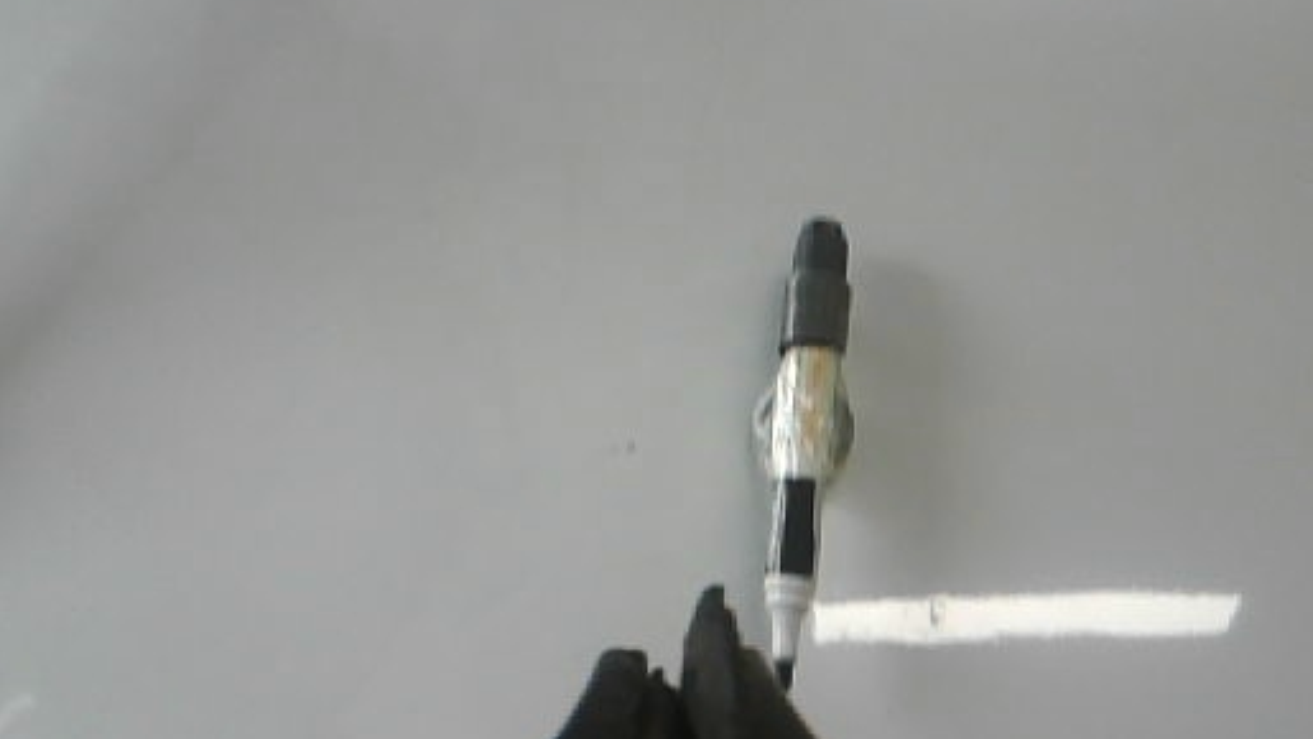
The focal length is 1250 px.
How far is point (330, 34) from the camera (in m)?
0.404
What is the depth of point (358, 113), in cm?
40.0
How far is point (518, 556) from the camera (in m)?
0.376
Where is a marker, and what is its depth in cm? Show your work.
Location: (804, 419)
Edge pixels: (800, 230), (808, 615)
Apparent span = √((808 - 800)² + (615 - 230)²) = 385 px
Real span ≈ 11.7 cm
Distance = focal length × real span / apparent span = 1250 × 11.7 / 385 = 38.0 cm
